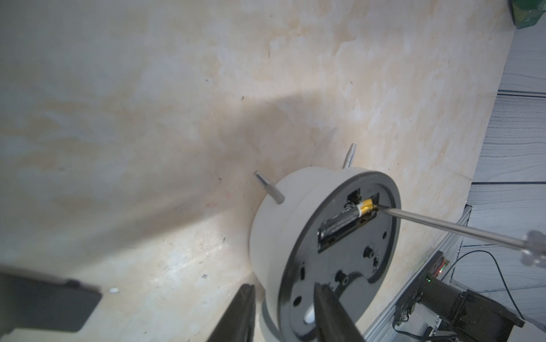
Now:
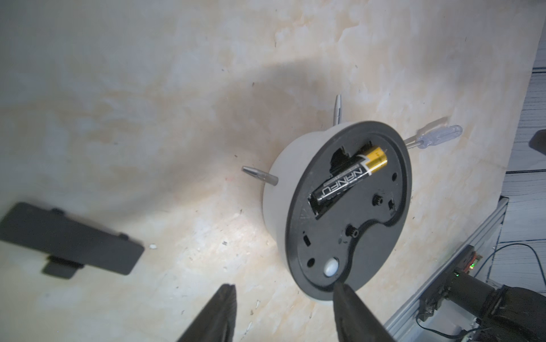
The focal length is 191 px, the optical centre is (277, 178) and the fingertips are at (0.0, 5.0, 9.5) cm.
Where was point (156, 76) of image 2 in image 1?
[121, 86]
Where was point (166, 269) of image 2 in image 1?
[131, 314]
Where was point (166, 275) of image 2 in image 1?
[131, 321]
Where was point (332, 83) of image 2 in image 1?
[326, 100]
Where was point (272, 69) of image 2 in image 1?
[264, 82]
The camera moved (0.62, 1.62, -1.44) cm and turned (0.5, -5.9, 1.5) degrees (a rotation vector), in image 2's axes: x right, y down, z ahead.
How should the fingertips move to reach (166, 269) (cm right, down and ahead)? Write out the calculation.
Same point in image 1: (131, 314)
Lens distortion: small
With the camera's turn undone = (131, 314) rotated by (-0.5, 5.9, -1.5) degrees = (163, 310)
Parallax in y = 310 - 269 = 41 px
Pixels from centre = 310 - 178 = 132 px
Depth = (focal length * move down - pixels from centre * move ahead) / parallax = (191 * 1.62 - 132 * (-1.44)) / 41 = (309.42 - (-190.08)) / 41 = 499.5 / 41 = 12.2 cm
Right of the camera ≈ -7.1 cm
Down from the camera ≈ 5.4 cm
Offset = (right, down, depth) - fingertips = (-7.1, 5.4, 12.2) - (0.0, 5.0, 9.5) = (-7.1, 0.4, 2.7) cm
Between the fingers? no
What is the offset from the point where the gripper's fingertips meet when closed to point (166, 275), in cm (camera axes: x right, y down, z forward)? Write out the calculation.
Same point in image 1: (131, 321)
Lens distortion: small
With the camera's turn undone = (131, 321) rotated by (-0.5, 5.9, -1.5) degrees = (163, 317)
Parallax in y = 317 - 275 = 42 px
Pixels from centre = 317 - 178 = 139 px
Depth = (focal length * move down - pixels from centre * move ahead) / parallax = (191 * 1.62 - 139 * (-1.44)) / 42 = (309.42 - (-200.16)) / 42 = 509.58 / 42 = 12.1 cm
Right of the camera ≈ -7.1 cm
Down from the camera ≈ 5.7 cm
Offset = (right, down, depth) - fingertips = (-7.1, 5.7, 12.1) - (0.0, 5.0, 9.5) = (-7.1, 0.7, 2.6) cm
Between the fingers? no
